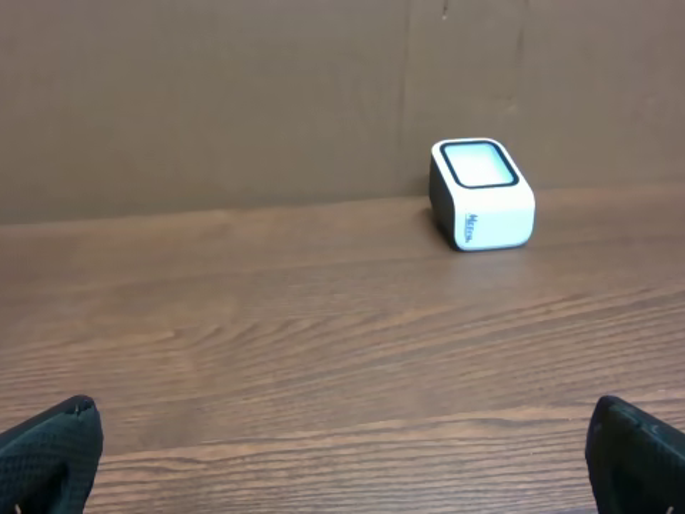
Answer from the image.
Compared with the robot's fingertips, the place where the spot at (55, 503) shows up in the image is lower.
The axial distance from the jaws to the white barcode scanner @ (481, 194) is 39 cm.
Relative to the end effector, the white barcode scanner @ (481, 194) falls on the right.
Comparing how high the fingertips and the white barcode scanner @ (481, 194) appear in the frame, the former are lower.
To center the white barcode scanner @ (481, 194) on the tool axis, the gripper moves 15 cm right and 8 cm down.
